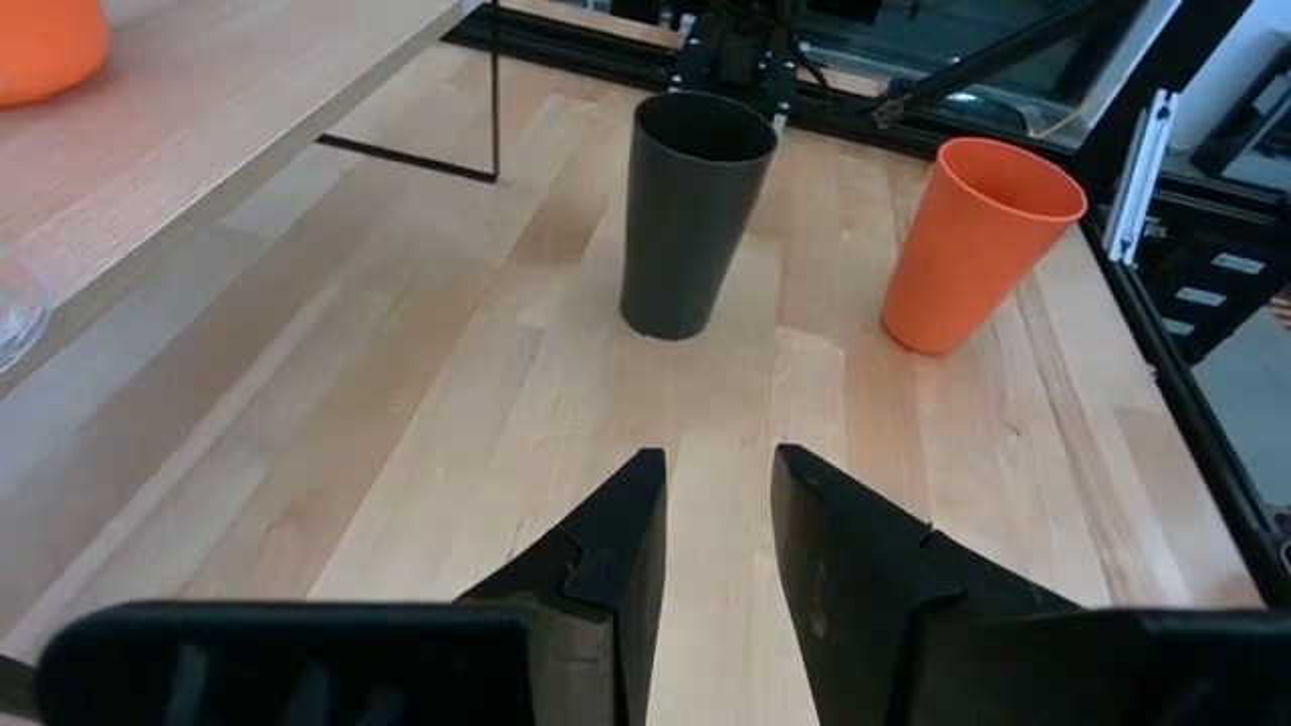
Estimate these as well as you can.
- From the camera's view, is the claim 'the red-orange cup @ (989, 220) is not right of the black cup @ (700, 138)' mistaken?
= yes
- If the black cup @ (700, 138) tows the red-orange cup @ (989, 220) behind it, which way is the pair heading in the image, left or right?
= left
